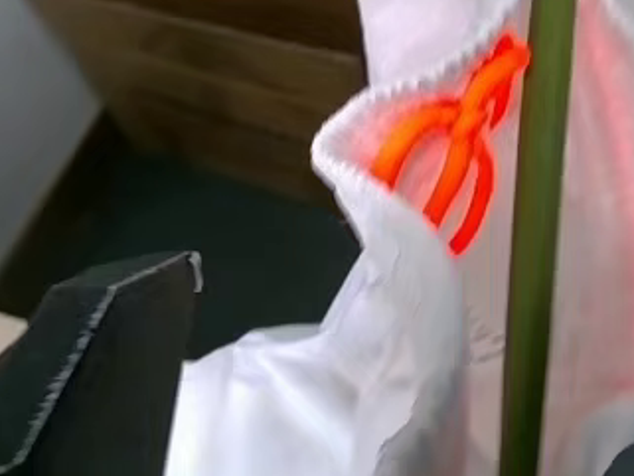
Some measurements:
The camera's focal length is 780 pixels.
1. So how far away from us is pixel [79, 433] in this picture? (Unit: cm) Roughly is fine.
7cm.
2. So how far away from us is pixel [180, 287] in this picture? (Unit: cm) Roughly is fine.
10cm.
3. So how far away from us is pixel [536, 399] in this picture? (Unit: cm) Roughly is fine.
10cm.
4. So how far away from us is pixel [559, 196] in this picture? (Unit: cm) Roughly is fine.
11cm.
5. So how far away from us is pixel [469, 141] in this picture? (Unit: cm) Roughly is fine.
12cm.
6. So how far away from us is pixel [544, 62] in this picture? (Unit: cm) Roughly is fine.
11cm.
